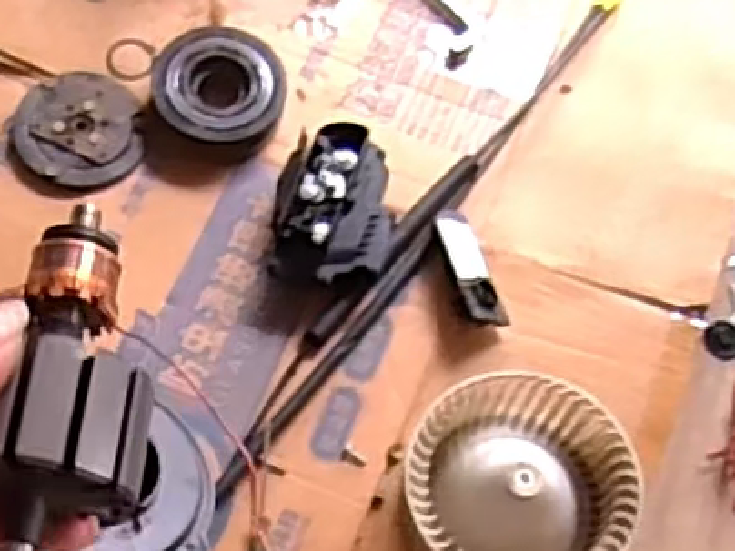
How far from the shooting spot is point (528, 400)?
736 millimetres

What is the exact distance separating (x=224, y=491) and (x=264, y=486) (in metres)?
0.028

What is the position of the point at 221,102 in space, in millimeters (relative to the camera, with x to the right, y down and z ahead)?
(-118, -137, 873)

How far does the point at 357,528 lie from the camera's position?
747 millimetres

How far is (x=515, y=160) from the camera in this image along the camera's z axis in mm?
900

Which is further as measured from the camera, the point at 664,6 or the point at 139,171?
the point at 664,6

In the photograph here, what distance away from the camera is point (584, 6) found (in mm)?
980

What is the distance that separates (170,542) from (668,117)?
20.18 inches

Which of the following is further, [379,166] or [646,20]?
[646,20]

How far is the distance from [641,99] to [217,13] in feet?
1.160

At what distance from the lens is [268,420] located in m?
0.763

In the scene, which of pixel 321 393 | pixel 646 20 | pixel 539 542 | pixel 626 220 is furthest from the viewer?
pixel 646 20

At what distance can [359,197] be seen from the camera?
815 millimetres

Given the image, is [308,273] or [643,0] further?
[643,0]

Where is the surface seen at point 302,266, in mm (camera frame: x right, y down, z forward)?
(-48, -6, 792)

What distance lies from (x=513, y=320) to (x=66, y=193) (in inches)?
13.87

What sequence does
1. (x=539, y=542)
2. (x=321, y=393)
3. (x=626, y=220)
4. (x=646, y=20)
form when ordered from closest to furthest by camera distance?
(x=539, y=542) → (x=321, y=393) → (x=626, y=220) → (x=646, y=20)

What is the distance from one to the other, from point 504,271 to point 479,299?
55 mm

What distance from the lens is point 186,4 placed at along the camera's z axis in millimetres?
940

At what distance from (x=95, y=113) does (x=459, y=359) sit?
343mm

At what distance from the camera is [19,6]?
0.911 metres

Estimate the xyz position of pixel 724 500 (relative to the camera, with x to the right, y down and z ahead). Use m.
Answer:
(0.252, 0.162, 0.821)

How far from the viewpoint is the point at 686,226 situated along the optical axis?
34.09 inches
